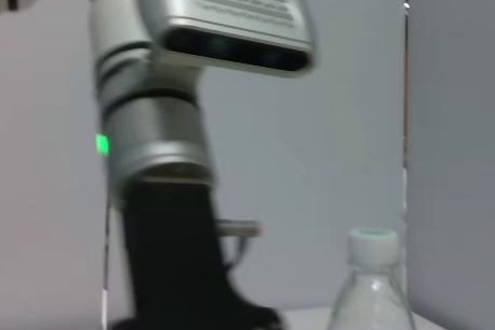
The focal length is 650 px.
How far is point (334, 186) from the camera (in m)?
0.89
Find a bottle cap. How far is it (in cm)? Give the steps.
Location: (373, 246)
Endpoints: (348, 246), (398, 246)
Apparent size = 398 − 348 = 50 px
True size ≈ 3.1 cm
Distance = focal length × true size / apparent size = 650 × 3.1 / 50 = 40.3 cm
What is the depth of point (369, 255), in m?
0.40
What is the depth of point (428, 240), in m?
0.87
